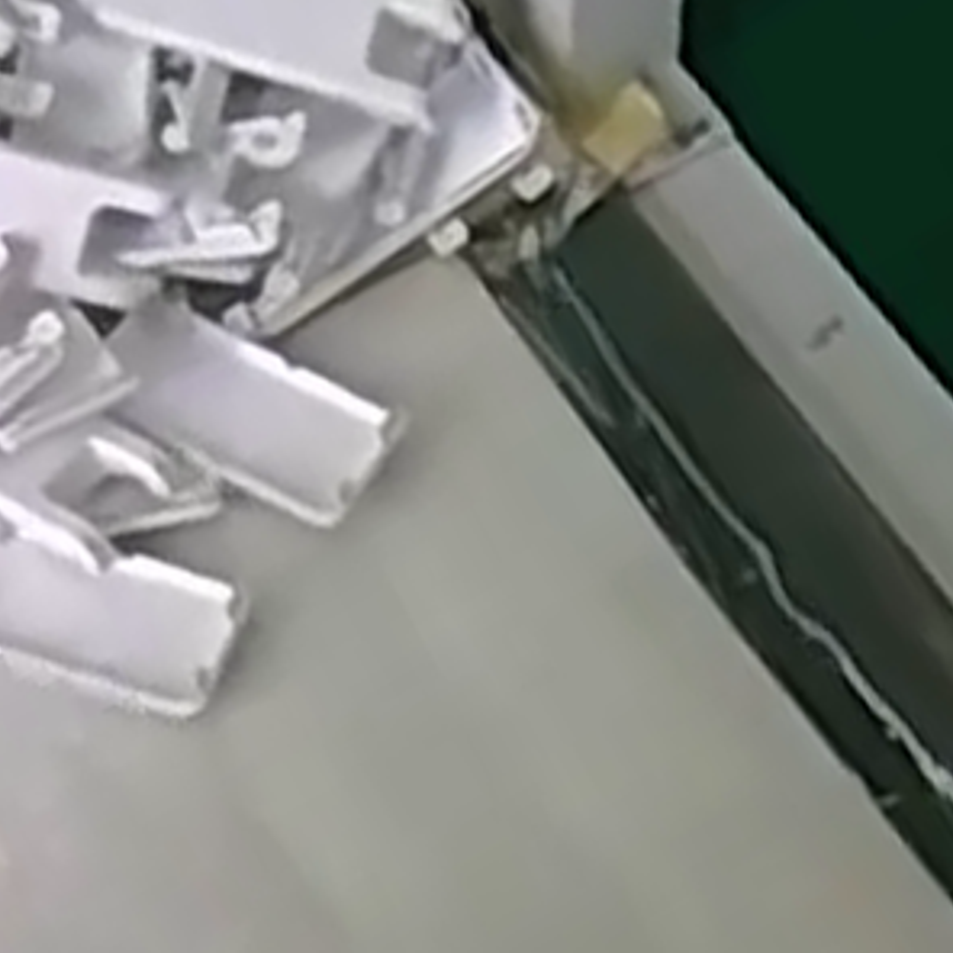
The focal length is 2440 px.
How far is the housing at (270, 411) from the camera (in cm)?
66.9
